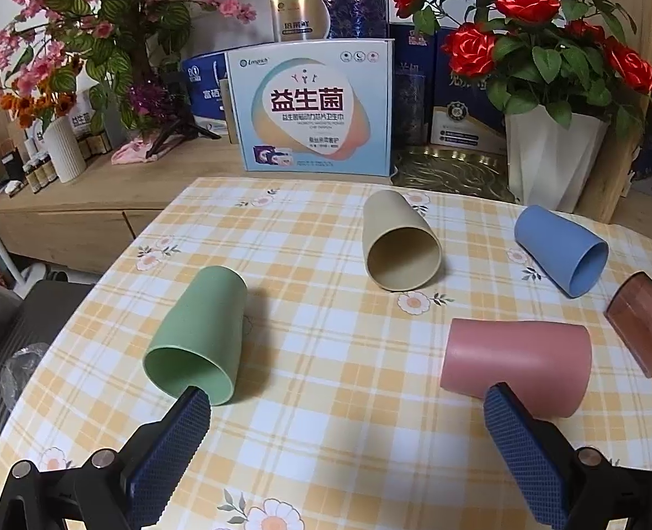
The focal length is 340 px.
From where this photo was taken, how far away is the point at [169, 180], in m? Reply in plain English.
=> 0.658 m, roughly.
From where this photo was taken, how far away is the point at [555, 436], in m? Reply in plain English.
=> 0.068 m, roughly.
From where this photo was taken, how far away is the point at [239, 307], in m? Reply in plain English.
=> 0.275 m, roughly.
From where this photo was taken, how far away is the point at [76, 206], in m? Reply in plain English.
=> 0.677 m, roughly.
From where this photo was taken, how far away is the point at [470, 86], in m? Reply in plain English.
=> 0.573 m, roughly.
